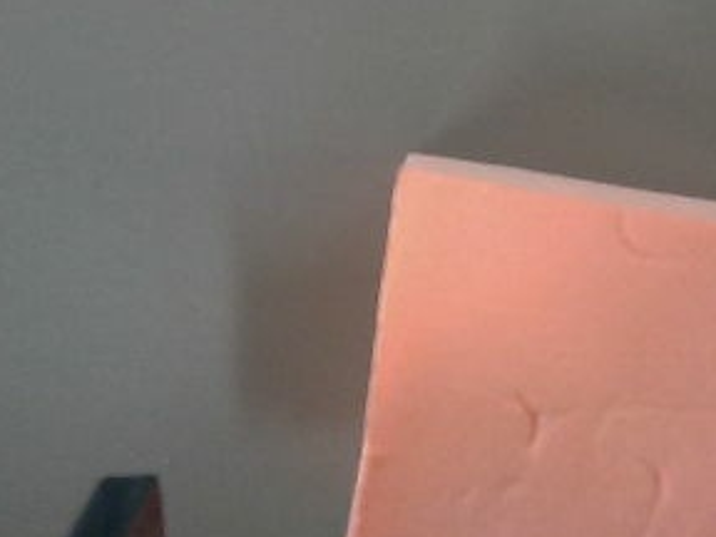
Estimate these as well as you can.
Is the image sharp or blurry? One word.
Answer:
Blurry
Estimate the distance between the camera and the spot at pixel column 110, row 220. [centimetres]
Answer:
19.4 centimetres
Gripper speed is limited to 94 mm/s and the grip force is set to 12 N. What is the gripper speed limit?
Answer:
The gripper speed limit is 94 mm/s.
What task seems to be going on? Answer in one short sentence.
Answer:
A robot or hand-held gripper seems to be approaching or handling an object on a plain surface.
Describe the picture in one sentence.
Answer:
A blurry close-up shows the corner of a salmon-pink, slab-like object with dented marks against a plain grey surface, with a small dark object at the bottom left.
